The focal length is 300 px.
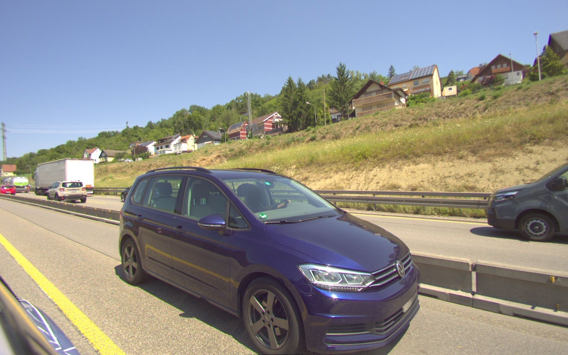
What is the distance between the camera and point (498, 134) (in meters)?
16.2

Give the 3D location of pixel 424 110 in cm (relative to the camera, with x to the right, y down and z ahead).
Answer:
(1778, -790, 3613)

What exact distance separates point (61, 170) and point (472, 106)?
44484mm

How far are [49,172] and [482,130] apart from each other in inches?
1684

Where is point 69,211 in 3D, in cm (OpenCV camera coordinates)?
(-1029, 167, 1446)

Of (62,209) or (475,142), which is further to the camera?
(475,142)

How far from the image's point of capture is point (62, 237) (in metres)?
8.03

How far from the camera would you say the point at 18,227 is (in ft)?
34.7

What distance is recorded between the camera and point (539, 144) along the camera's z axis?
1448 cm

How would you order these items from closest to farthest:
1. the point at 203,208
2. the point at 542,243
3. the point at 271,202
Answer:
the point at 271,202 < the point at 203,208 < the point at 542,243

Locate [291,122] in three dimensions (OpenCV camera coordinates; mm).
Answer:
(2768, -12257, 68577)

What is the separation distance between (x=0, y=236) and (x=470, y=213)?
15021 millimetres

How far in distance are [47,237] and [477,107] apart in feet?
121

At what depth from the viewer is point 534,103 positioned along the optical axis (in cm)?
2659

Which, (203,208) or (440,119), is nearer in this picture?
(203,208)

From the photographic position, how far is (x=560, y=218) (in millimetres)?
6430

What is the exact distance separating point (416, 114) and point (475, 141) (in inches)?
847

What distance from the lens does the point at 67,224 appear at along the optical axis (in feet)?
35.2

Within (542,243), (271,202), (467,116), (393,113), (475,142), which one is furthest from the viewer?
(393,113)

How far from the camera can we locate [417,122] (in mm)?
34969

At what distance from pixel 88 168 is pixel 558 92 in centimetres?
4600

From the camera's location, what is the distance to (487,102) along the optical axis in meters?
30.9

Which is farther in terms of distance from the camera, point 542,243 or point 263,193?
point 542,243
